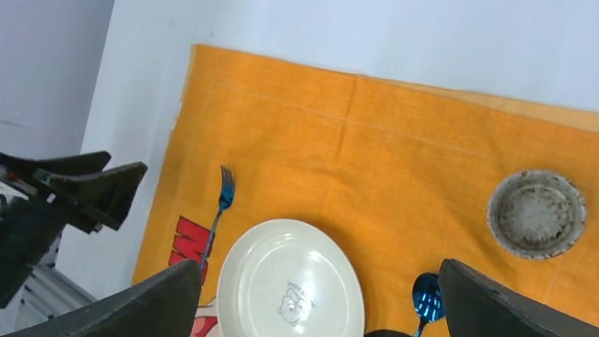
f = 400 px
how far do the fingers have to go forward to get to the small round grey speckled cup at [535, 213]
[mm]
Roughly 141 mm.
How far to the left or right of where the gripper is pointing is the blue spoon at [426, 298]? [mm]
Roughly 96 mm to the right.
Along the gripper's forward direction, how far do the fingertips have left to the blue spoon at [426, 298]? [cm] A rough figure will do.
Roughly 10 cm ahead of the tips.
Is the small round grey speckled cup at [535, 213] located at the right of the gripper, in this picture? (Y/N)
Y
